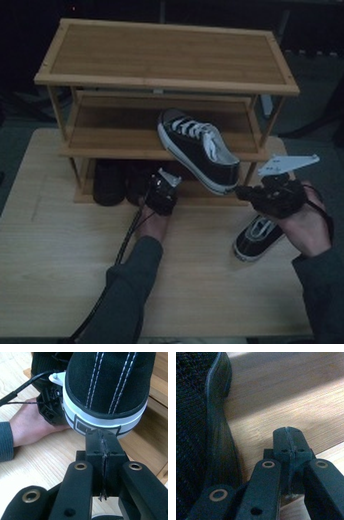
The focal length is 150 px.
Operator: How far is the surface at [307, 412] to the surface at [322, 469]?
(a) 8 centimeters
(b) 5 centimeters
Robot: (a)
Operator: Which is nearer to the camera, would you say: the surface at [283, 420] or the surface at [328, 470]?
(a) the surface at [283, 420]
(b) the surface at [328, 470]
Robot: (b)
Operator: How far back from the lens is the surface at [322, 469]?
(a) 12 centimeters
(b) 6 centimeters
Robot: (b)
Operator: Need depth of the surface at [296, 393] from the camera.
(a) 15 centimeters
(b) 9 centimeters
Robot: (a)
Operator: Find the distance between the surface at [293, 428] and the camera.
(a) 16 centimeters
(b) 10 centimeters
Robot: (b)
Operator: Is the surface at [288, 414] out past 20 centimeters from the camera?
(a) No
(b) Yes
Robot: (a)
Operator: What's the as-the-crow-flies distance from the surface at [283, 420] to the surface at [328, 470]?
(a) 7 centimeters
(b) 5 centimeters
(c) 3 centimeters
Robot: (a)
Operator: Is the surface at [307, 412] more than 7 centimeters from where the picture was taken?
(a) No
(b) Yes
Robot: (b)
